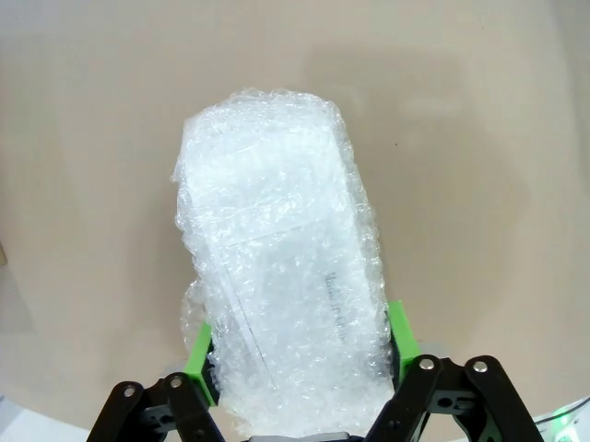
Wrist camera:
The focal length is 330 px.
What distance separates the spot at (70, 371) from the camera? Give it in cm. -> Roughly 27.0 cm from the viewpoint.
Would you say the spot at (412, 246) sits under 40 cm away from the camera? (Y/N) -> Y
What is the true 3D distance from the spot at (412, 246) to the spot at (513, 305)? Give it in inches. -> About 3.4 in apart.
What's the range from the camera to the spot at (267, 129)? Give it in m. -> Close to 0.097 m.
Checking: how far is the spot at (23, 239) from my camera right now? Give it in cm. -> Maybe 22.3 cm.
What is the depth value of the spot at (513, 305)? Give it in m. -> Its depth is about 0.184 m.
